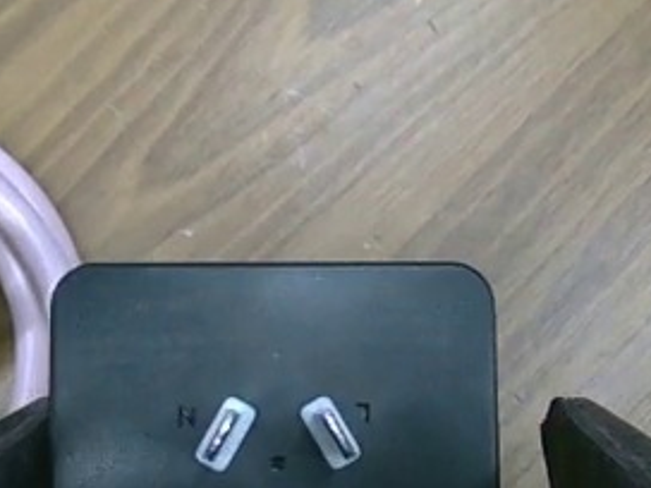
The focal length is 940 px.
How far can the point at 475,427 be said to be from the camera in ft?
0.40

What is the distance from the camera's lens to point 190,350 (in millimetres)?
122

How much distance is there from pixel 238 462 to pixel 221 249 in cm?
6.9

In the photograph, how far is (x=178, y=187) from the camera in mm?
184

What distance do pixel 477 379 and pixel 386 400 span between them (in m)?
0.01

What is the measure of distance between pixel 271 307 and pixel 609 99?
0.10 meters

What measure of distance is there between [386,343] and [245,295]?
0.02 meters

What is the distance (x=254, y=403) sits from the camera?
0.399ft

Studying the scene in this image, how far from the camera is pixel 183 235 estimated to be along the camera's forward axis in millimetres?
183

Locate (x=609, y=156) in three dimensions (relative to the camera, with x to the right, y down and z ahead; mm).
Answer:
(58, -18, 191)

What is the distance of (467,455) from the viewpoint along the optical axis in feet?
0.40

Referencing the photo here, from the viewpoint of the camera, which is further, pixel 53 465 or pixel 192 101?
pixel 192 101

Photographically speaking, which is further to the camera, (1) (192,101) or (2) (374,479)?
(1) (192,101)

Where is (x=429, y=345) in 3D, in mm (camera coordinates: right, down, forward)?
(14, 14, 124)

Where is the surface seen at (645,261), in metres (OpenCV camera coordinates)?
(0.065, 0.004, 0.188)

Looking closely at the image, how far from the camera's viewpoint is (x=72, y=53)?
0.610ft

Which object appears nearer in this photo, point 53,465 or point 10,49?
point 53,465

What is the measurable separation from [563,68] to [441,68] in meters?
0.03

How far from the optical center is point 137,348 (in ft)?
0.40

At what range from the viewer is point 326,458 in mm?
120

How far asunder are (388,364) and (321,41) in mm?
87
